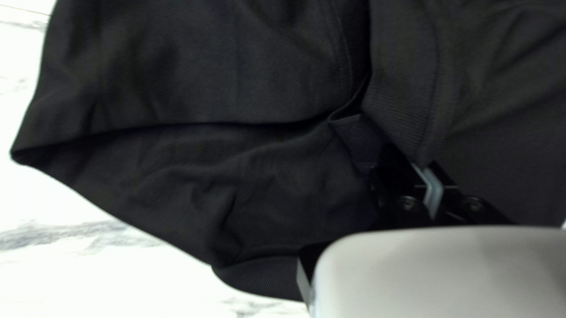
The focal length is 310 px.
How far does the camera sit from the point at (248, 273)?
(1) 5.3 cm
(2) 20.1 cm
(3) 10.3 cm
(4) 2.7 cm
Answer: 2
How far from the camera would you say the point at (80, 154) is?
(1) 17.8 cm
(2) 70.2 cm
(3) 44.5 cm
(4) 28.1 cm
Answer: 1
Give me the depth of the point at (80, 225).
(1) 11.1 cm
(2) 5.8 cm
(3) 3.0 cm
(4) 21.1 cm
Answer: 4
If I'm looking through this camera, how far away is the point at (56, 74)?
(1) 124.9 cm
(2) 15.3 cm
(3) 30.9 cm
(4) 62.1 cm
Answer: 2
